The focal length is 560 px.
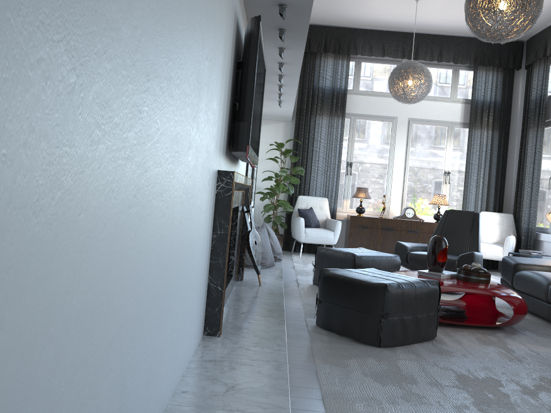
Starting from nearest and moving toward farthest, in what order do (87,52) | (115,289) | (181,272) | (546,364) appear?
(87,52)
(115,289)
(181,272)
(546,364)

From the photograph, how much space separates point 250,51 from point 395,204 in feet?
18.8

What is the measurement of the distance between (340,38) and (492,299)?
15.3 ft

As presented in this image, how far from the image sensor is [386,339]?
10.6 feet

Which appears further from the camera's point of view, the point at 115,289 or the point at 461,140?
the point at 461,140

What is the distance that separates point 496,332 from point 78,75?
3.77m

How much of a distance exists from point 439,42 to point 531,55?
48.0 inches

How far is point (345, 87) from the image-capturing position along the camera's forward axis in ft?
26.3

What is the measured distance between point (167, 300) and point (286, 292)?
324cm

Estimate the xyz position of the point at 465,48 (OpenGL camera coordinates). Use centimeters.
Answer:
(270, 225, -795)

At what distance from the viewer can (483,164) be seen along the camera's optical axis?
807 centimetres

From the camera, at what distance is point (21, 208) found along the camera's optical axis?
62cm

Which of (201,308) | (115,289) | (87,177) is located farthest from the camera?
(201,308)

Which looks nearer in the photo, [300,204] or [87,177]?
[87,177]

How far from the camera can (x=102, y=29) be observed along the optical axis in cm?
83

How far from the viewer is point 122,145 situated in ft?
3.26

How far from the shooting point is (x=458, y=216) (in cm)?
599

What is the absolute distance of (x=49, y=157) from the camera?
68 centimetres

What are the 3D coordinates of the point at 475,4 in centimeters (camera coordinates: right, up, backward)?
(136, 138, -379)

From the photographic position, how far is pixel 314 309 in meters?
4.16

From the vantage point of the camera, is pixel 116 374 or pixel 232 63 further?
pixel 232 63

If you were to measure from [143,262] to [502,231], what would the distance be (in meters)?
7.39

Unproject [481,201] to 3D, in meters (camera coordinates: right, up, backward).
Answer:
(2.95, 0.07, -8.08)
